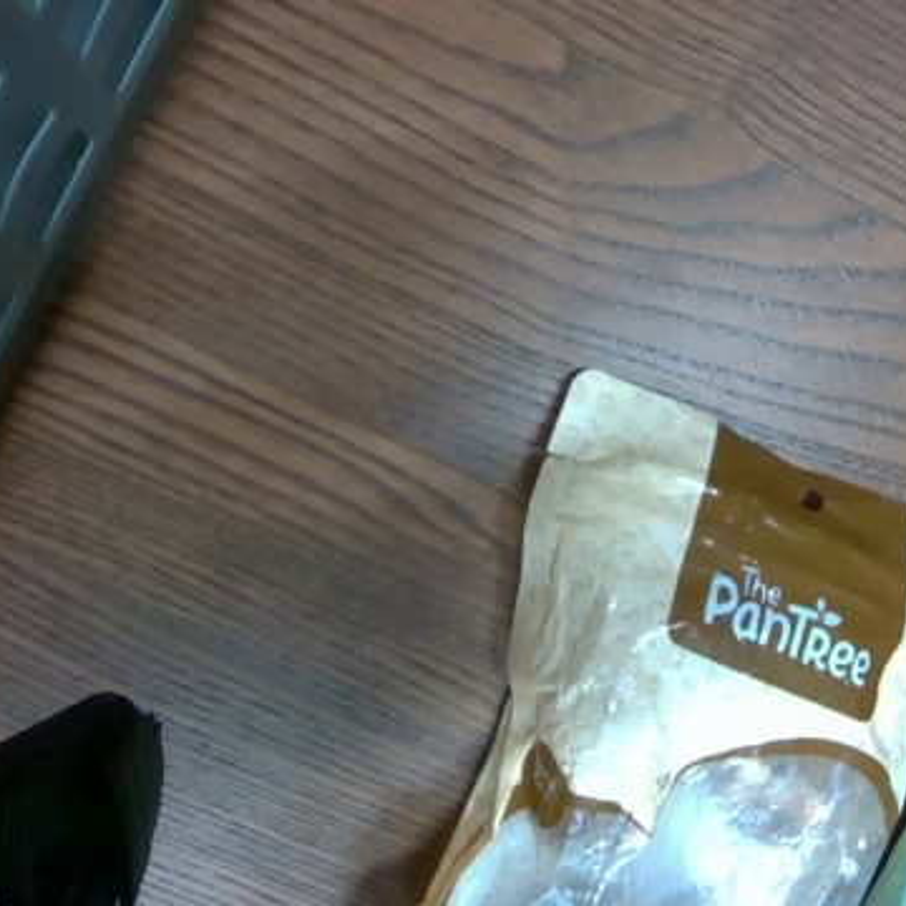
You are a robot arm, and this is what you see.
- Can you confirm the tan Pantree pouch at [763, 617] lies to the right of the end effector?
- Yes
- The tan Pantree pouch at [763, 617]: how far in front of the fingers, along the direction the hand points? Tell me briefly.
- I'd say 10.3 centimetres.
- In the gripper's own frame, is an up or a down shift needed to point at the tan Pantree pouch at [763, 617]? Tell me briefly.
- Move down.
